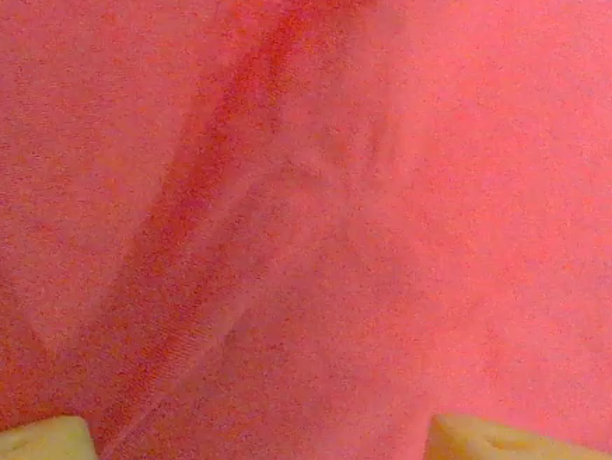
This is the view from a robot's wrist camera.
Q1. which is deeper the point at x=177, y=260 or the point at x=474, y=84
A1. The point at x=474, y=84.

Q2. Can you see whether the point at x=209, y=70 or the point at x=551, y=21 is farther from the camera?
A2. The point at x=551, y=21.

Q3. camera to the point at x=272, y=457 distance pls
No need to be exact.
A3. 11 centimetres.

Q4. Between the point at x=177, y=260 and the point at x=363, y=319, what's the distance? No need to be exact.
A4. 4 centimetres.

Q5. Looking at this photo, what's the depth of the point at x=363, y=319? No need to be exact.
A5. 11 centimetres.

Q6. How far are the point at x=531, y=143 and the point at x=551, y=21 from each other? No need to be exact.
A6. 3 centimetres.

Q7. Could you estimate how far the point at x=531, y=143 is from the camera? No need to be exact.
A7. 13 centimetres.

